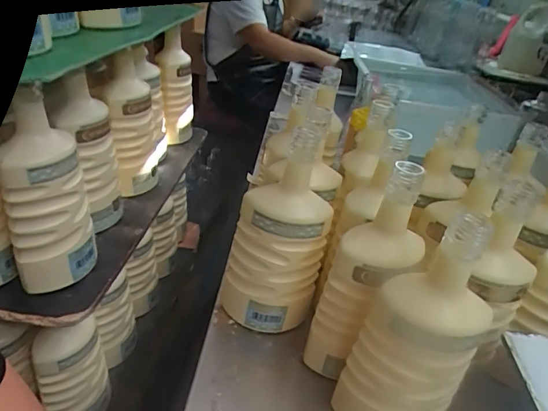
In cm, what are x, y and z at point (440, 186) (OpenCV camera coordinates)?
(20.8, -2.3, 53.2)

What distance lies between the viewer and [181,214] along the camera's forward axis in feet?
3.141

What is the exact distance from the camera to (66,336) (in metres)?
0.554

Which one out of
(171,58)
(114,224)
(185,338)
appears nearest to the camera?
(114,224)

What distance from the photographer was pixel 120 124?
0.599 m

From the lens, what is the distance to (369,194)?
1.589 feet

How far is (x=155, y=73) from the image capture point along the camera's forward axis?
0.684 metres

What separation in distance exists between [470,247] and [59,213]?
0.404m

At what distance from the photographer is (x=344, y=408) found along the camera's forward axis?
43.6cm

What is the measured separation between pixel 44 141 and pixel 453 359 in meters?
0.431

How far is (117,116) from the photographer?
59.5 cm

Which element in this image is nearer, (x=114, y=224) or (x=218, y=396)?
(x=218, y=396)

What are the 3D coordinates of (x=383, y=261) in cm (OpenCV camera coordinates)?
(10.5, 5.3, 40.8)

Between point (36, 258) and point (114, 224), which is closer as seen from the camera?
point (36, 258)

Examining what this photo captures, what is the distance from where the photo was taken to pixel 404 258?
1.347 ft

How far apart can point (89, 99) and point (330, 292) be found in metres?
0.366

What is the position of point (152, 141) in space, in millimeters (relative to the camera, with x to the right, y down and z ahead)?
(-191, -100, 669)

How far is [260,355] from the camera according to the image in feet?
1.650

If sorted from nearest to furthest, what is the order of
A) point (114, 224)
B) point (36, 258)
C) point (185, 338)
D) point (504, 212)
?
point (504, 212) → point (36, 258) → point (114, 224) → point (185, 338)

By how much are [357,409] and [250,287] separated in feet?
0.552

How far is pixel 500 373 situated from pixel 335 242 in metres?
0.268

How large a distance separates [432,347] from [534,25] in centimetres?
164.8

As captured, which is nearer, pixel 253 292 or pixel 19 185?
pixel 19 185
